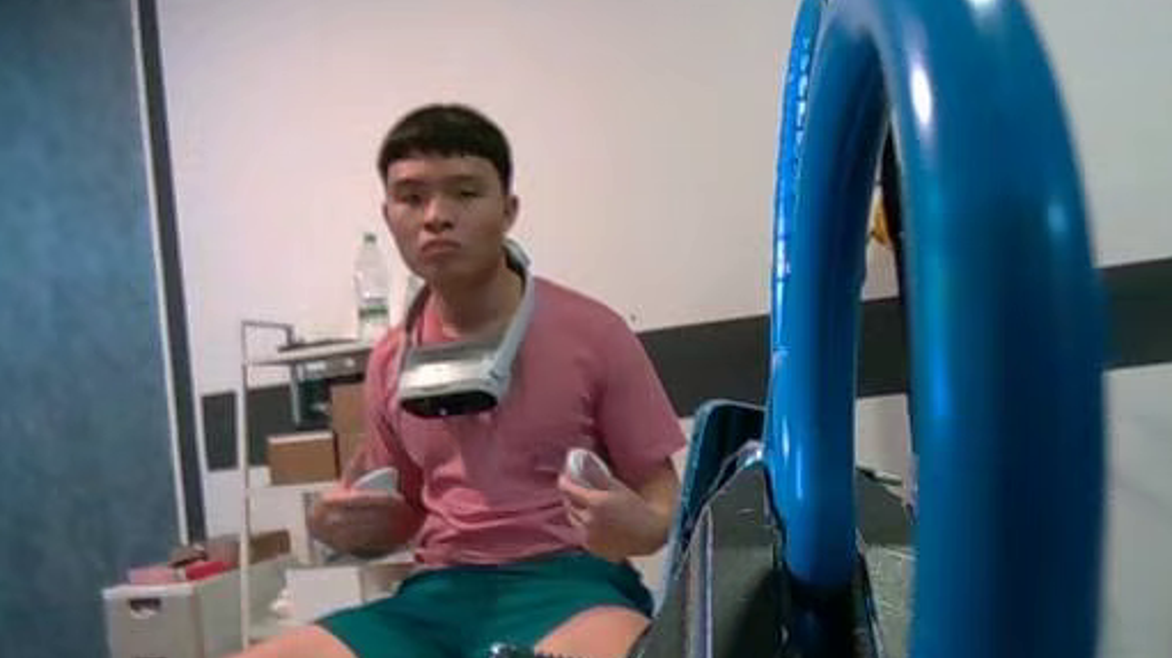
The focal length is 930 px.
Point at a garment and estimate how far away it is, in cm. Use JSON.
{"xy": [480, 471], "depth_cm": 118.2}
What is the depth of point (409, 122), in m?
1.113
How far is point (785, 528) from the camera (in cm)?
7.6
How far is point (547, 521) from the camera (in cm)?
116.3
